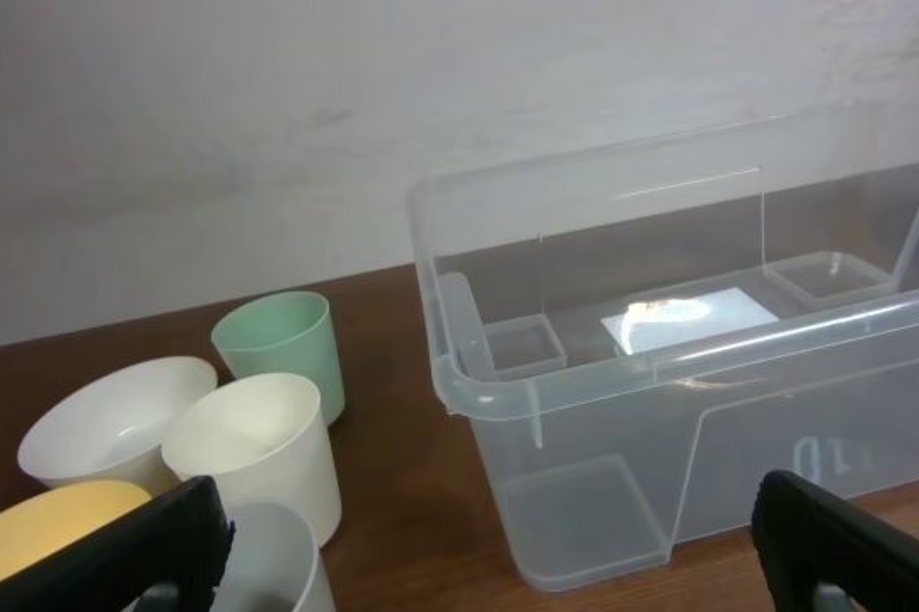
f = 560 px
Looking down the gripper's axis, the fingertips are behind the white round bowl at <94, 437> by 244 millimetres.
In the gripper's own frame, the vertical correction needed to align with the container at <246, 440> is 134 millimetres down.
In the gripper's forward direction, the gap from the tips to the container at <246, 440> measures 178 millimetres.
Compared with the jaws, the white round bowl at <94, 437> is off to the left.
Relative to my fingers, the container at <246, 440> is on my left.
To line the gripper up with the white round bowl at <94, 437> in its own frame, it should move 291 millimetres to the left and 186 millimetres down.
